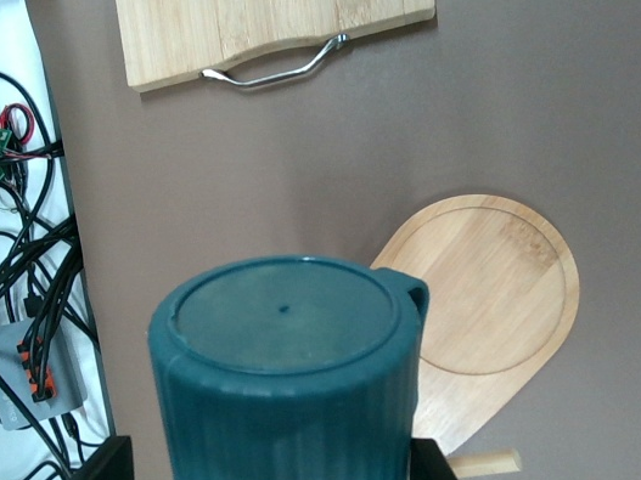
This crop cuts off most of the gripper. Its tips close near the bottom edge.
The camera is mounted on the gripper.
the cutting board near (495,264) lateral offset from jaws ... 0.146 m right.
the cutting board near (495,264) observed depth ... 0.327 m.
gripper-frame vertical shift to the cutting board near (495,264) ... 0.064 m up.
